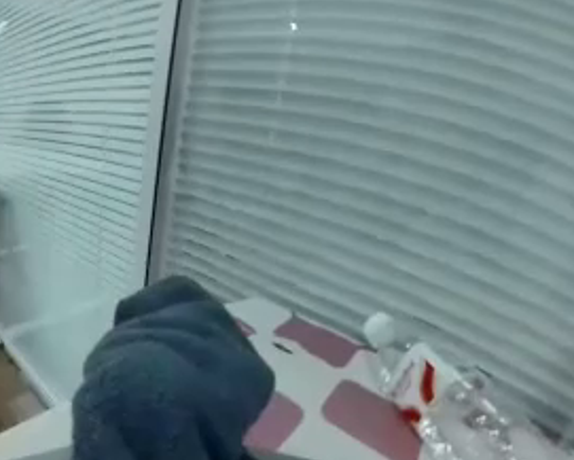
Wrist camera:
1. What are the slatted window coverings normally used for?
Blocking light and giving privacy
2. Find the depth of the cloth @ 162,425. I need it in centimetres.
6.1 centimetres.
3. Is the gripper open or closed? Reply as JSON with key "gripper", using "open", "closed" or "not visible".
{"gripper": "not visible"}
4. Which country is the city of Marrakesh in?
Marrakesh is in Morocco.
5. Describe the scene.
A dark blue-grey, fabric-like bundle is in the foreground, next to a white surface with pink rounded patches. A clear plastic bottle with a white cap and a red and white label lies on the right. Closed horizontal blinds fill the background.
